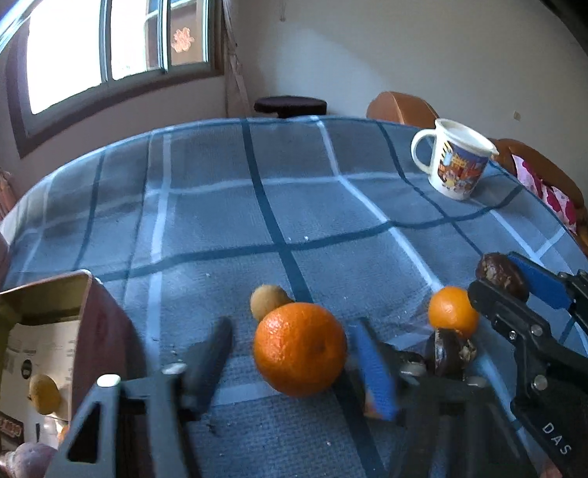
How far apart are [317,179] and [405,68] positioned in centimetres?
230.0

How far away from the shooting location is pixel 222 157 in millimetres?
269

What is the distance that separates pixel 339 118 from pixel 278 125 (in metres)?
0.093

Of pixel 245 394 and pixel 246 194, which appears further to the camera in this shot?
pixel 246 194

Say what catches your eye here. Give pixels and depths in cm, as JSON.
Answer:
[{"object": "large orange", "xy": [300, 349], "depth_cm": 9.3}, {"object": "desk", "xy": [219, 209], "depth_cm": 22.3}]

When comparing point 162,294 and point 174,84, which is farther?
point 174,84

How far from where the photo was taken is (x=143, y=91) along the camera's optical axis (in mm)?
1029

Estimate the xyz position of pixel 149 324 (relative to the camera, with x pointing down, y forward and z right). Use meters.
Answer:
(0.055, 0.131, -0.096)

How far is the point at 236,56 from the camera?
5.639 feet

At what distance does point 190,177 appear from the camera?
0.828ft

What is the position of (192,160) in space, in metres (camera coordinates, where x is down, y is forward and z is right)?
(-0.097, 0.260, -0.120)

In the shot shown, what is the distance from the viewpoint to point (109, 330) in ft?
0.334

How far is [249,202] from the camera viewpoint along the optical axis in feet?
0.775

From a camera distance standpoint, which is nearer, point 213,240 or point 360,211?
point 213,240

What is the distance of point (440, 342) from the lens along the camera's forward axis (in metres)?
0.098

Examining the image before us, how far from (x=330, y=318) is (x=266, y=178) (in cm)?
20.0

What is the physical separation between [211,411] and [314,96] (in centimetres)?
251.4

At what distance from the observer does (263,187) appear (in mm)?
258
